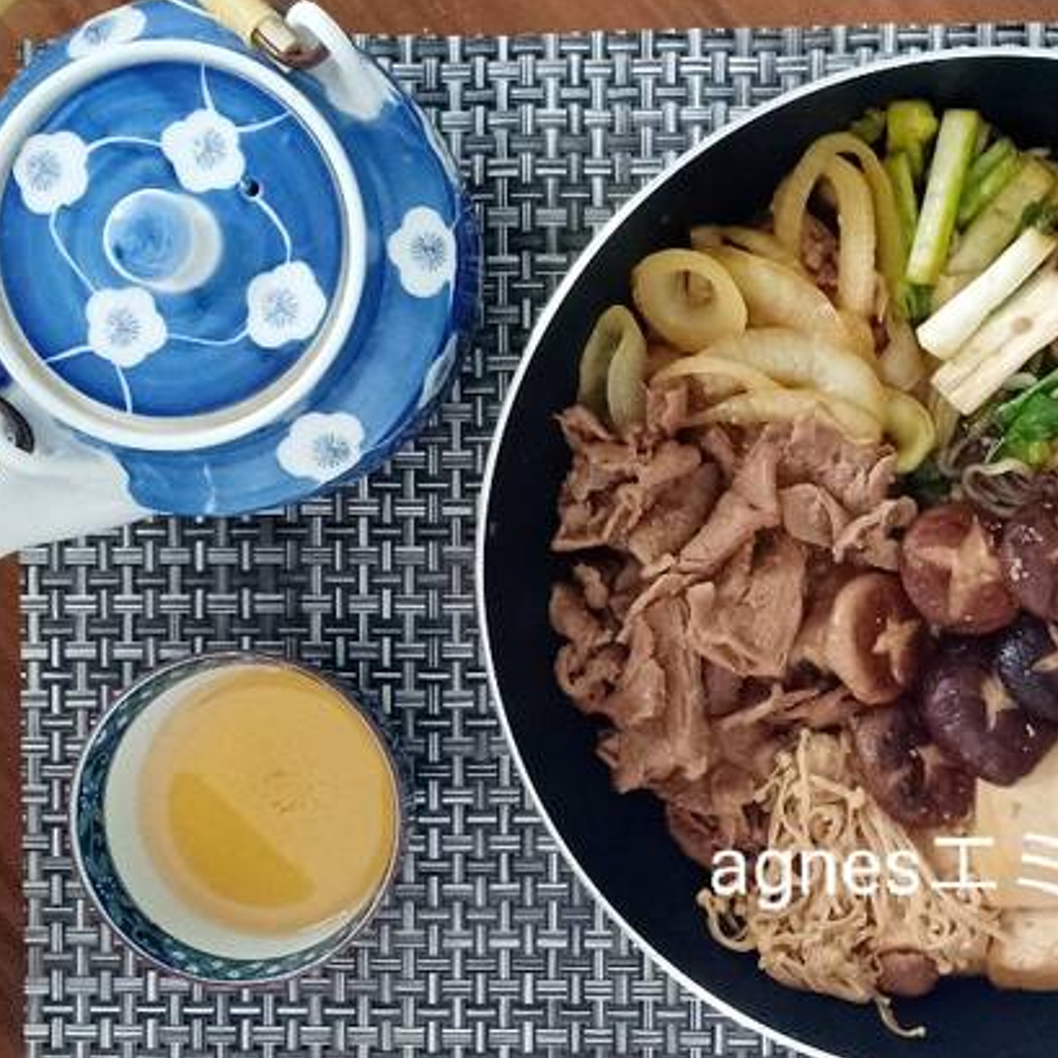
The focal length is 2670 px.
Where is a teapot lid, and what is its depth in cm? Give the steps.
Location: (166, 241)
Edges: (78, 60), (254, 422)
Apparent size = sqrt((254 - 78)^2 + (422 - 60)^2) = 403 px
True size: about 9.5 cm
Depth = focal length * true size / apparent size = 2670 * 9.5 / 403 = 62.9 cm
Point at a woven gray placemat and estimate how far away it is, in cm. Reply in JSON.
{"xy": [410, 572], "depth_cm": 74.5}
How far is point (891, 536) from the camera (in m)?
0.702
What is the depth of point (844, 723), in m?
0.716
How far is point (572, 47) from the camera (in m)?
0.742
